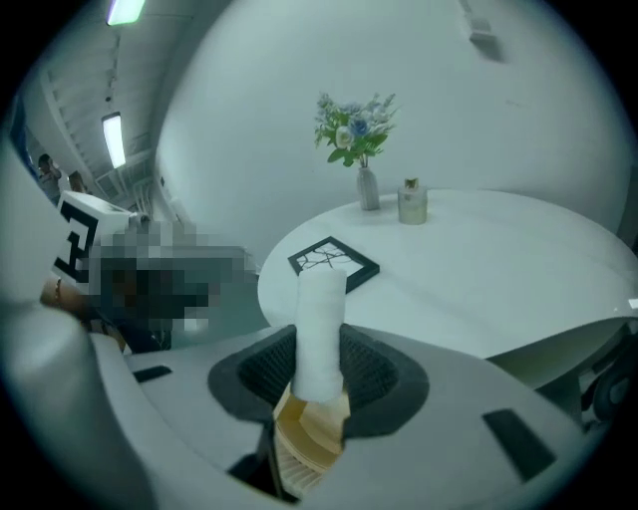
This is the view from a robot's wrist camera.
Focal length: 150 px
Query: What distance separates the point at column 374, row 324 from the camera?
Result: Somewhere near 6.3 in.
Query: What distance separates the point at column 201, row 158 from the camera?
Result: Somewhere near 38.3 in.
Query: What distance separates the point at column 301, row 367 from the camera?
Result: Somewhere near 3.5 in.
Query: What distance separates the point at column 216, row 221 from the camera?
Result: Somewhere near 55.9 in.
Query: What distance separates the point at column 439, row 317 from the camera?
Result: Somewhere near 5.4 in.
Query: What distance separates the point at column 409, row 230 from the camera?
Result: Somewhere near 11.5 in.
